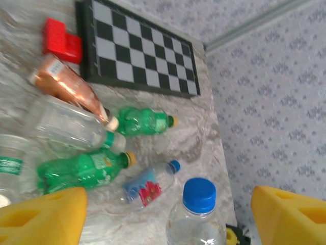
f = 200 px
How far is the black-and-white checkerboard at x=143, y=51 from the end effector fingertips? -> around 17.1 in
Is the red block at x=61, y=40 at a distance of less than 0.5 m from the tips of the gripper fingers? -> yes
